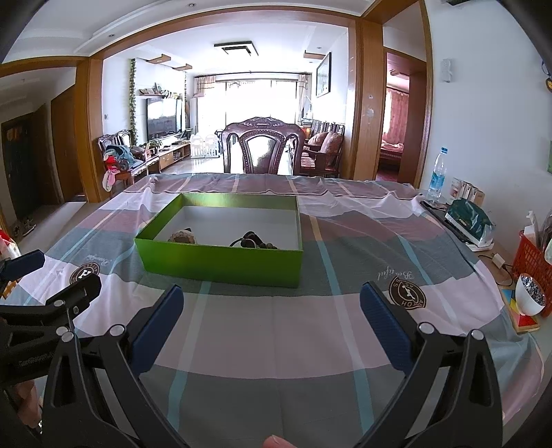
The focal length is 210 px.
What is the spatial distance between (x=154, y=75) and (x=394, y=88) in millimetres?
5737

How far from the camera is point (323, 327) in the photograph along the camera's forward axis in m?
0.259

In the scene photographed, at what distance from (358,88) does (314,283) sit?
2256 mm

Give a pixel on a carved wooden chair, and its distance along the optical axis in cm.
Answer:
(264, 146), 107.8 cm

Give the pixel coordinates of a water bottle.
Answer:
(437, 174)

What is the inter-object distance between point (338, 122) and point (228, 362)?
3200 millimetres

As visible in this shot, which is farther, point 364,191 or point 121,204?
point 364,191

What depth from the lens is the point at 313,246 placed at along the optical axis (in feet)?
1.398

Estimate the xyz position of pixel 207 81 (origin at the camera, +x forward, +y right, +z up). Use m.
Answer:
(4.689, -1.802, 3.952)

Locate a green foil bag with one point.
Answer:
(471, 219)

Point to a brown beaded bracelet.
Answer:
(182, 237)

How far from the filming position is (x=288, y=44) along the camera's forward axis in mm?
2970

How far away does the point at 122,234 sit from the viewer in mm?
436

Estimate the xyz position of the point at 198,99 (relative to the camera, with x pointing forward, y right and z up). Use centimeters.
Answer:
(488.6, -204.6, 346.7)

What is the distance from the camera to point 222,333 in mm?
247

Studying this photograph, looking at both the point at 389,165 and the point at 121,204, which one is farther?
the point at 389,165

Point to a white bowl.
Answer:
(529, 300)

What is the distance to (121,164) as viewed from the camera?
2.394 metres

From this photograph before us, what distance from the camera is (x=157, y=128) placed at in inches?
149.79

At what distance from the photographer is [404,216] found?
21.82 inches

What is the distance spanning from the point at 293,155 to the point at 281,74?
5.066 m

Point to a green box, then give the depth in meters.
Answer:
[221,263], 0.307 meters

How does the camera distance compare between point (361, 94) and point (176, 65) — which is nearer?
point (361, 94)
